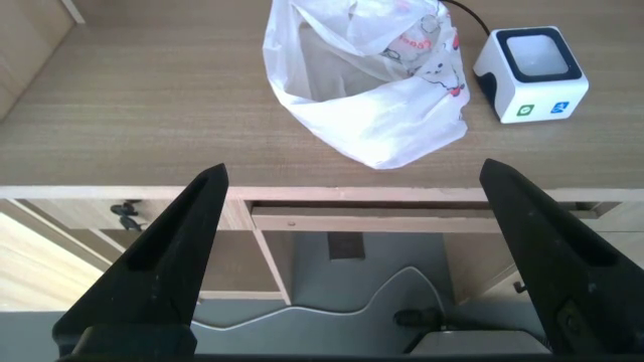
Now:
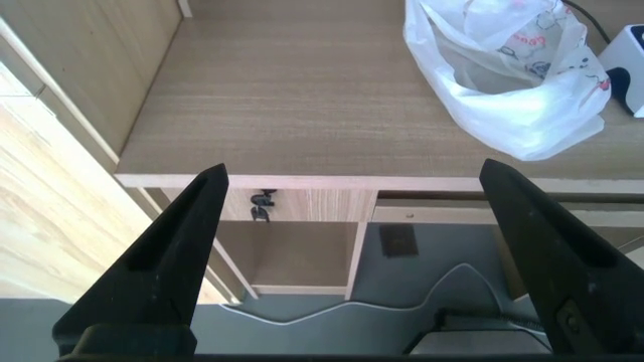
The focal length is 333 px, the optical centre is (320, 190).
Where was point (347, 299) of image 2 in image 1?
[288, 303]
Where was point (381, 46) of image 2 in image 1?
hidden
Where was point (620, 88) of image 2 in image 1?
[491, 94]
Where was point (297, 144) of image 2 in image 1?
[151, 154]
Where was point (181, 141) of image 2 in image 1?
[36, 151]
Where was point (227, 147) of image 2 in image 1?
[81, 157]
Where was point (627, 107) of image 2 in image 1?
[496, 112]
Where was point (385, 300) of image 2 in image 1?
[328, 304]
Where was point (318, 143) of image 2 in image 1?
[173, 152]
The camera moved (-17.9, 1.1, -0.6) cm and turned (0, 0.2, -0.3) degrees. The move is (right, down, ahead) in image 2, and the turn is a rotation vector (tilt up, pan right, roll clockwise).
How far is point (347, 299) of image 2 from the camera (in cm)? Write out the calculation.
In image 1: (288, 303)
Lens distortion: small
Corrected for the turn = (288, 303) rotated by (0, -0.2, 0.3) degrees = (286, 303)
Shift in x = 286 − 347 = -61 px
Pixels from centre = 286 − 320 = -34 px
Depth = (focal length × move right − pixels from centre × move ahead) / shift = (333 × (-17.9) − (-34) × (-0.6)) / (-61) = (-5960.7 − 20.4) / (-61) = -5981.1 / (-61) = 98.1 cm
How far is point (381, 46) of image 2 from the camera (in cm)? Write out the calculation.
In image 1: hidden, so can't triangulate
Estimated depth ≈ 51.9 cm
